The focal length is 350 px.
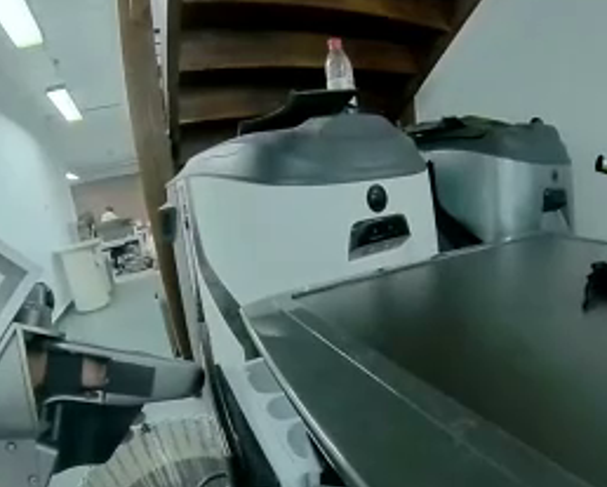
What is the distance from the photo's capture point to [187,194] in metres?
0.78

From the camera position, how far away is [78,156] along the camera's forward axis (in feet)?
12.75

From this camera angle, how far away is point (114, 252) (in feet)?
13.60

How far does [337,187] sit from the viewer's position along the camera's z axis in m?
0.64

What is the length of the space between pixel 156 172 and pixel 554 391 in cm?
157.8

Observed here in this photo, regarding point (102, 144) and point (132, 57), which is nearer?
point (132, 57)

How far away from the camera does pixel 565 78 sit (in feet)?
3.56

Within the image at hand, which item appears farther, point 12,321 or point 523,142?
point 523,142

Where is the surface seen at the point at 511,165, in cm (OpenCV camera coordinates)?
(58.9, -24.0, 94.4)

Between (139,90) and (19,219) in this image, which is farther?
(19,219)

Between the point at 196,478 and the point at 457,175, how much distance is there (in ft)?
3.88

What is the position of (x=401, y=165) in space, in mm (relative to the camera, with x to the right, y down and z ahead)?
(195, -160, 713)

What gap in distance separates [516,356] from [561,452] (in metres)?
0.07

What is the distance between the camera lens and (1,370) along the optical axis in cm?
13.4

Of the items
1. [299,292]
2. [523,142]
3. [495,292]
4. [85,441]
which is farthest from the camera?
[523,142]

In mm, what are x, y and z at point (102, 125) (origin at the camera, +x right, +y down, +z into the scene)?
(-2363, -1463, 3952)

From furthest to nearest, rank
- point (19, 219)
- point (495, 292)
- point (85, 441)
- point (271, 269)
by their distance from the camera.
point (19, 219), point (271, 269), point (495, 292), point (85, 441)

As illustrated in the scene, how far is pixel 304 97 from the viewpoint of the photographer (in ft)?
2.23

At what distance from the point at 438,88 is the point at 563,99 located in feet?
2.08

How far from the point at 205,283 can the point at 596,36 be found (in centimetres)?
146.3

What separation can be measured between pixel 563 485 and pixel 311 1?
1.47 meters

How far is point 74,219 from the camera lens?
3.97 m

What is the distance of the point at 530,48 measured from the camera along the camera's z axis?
1178 millimetres
